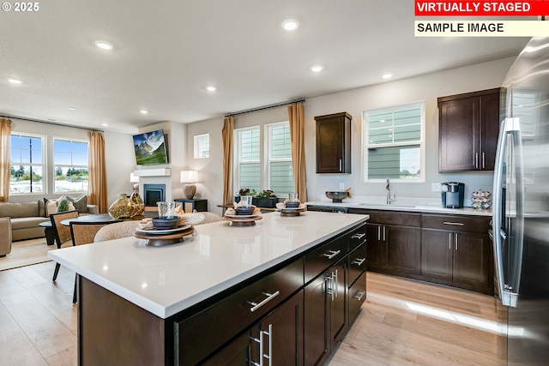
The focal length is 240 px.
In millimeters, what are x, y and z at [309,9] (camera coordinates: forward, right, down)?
(2201, 313, -1559)

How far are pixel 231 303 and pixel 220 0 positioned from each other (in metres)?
2.34

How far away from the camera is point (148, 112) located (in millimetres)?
5547

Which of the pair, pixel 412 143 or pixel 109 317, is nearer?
pixel 109 317

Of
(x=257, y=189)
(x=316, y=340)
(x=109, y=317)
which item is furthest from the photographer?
(x=257, y=189)

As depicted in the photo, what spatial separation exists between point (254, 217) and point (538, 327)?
150 centimetres

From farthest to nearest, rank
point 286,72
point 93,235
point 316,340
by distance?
point 286,72
point 93,235
point 316,340

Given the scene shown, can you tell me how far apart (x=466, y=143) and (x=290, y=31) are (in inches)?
99.2

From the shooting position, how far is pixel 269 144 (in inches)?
205

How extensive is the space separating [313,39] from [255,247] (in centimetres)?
241

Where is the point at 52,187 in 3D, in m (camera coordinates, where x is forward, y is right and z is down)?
(6.49, -5.88, 0.11)

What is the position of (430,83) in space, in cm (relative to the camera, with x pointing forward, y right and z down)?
(349, 222, -142)

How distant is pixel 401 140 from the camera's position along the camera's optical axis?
3797 mm

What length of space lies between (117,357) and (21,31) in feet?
11.0

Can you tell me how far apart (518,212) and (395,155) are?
293cm

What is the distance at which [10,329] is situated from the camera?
208 centimetres

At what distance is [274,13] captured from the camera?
2.25 m

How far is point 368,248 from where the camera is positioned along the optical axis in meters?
3.43

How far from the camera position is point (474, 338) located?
6.54 ft

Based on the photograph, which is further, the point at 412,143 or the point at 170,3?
the point at 412,143

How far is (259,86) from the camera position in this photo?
4.00m

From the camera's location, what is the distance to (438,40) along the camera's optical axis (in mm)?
2635

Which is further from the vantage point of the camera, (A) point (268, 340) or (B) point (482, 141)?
(B) point (482, 141)
